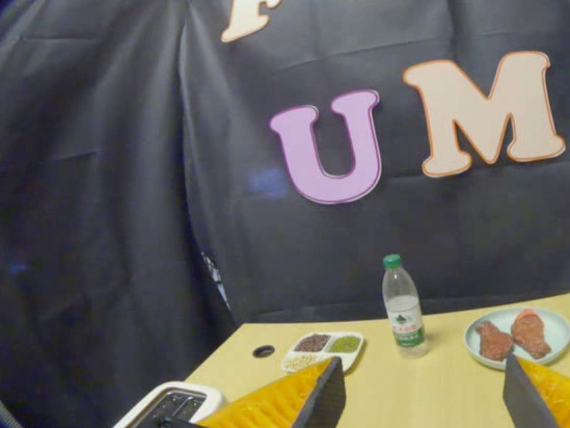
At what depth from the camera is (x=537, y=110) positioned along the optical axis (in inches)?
23.93

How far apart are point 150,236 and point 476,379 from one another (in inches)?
35.51

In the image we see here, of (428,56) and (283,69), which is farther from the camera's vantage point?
(283,69)

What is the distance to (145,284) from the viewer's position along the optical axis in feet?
3.004

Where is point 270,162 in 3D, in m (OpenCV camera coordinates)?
(-0.048, -0.163, 0.967)

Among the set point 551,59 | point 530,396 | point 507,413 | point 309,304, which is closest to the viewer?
point 530,396

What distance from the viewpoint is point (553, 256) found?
0.643m

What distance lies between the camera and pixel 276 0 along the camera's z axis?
880mm

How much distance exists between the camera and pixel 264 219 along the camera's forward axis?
1.001 meters

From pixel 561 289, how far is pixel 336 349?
60.7cm

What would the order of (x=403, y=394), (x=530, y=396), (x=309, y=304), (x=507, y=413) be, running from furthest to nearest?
(x=309, y=304)
(x=403, y=394)
(x=507, y=413)
(x=530, y=396)

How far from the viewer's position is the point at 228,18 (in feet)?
3.169

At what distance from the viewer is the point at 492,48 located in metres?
0.629

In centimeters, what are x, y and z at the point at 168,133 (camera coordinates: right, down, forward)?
(-39.0, -27.7, 100.9)

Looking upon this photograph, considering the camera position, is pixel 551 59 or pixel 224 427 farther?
pixel 551 59

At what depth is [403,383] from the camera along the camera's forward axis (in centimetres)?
49.8

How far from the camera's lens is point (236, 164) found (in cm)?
101.2

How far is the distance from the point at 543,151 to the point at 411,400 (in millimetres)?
698

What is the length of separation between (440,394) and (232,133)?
36.10 inches

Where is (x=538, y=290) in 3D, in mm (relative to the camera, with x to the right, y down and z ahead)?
(632, 231, 673)

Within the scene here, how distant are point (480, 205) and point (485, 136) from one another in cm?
19.7

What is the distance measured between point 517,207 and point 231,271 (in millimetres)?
840
